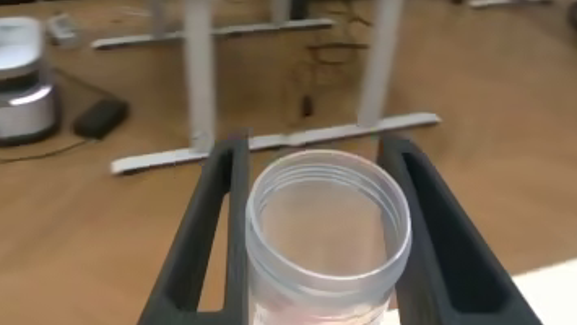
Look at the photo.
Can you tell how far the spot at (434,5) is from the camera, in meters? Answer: around 2.997 meters
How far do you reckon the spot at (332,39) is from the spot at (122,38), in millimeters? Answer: around 994 millimeters
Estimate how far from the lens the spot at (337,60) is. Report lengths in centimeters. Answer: around 238.8 centimeters
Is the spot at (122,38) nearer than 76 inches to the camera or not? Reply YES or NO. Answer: NO
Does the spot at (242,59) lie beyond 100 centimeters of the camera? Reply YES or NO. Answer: YES
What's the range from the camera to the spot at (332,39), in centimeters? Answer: around 257.3 centimeters
